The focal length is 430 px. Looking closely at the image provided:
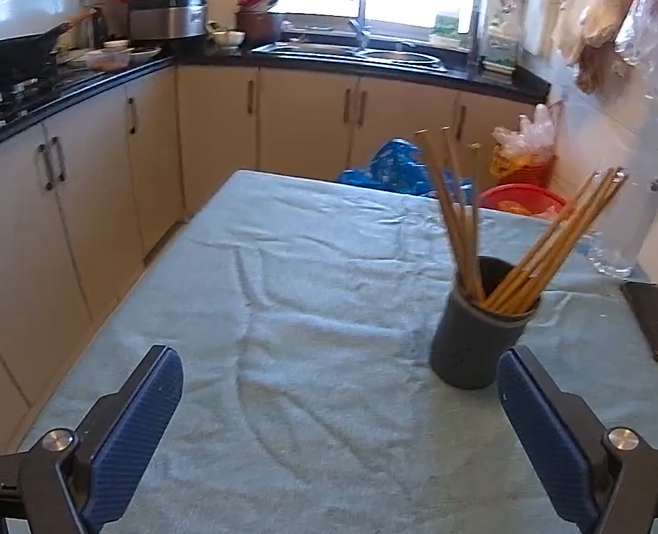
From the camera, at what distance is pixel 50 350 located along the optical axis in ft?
3.40

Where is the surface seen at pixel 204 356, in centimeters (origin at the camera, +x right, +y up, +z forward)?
(-11.6, -8.4, 37.9)

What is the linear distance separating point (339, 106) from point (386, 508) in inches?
56.28

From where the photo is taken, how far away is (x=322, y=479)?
0.962 ft

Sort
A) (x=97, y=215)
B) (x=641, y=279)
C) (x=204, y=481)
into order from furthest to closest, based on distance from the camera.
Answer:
1. (x=97, y=215)
2. (x=641, y=279)
3. (x=204, y=481)

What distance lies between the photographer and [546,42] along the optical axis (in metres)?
1.29

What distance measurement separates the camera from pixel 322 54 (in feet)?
5.17

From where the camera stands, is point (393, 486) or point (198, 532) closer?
point (198, 532)

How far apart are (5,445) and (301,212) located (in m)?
1.03

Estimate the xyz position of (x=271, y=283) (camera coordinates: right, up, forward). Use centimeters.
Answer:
(-6.5, -1.9, 47.8)

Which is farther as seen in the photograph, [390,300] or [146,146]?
[146,146]

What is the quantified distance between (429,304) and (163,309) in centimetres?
29.1

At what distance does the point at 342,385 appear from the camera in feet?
1.22

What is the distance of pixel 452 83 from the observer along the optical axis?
137.1 cm

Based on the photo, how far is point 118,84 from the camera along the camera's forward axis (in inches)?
44.78

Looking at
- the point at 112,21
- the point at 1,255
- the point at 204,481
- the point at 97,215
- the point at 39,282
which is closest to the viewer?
the point at 204,481

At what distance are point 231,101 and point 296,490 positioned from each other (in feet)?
4.99

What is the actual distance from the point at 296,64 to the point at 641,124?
115.7 centimetres

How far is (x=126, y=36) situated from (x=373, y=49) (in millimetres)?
1124

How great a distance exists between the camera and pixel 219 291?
1.501 feet

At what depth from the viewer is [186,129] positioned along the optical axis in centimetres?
161.9

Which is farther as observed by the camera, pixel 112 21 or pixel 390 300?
pixel 112 21

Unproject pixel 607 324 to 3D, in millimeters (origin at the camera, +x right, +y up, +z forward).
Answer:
(353, -80, 456)
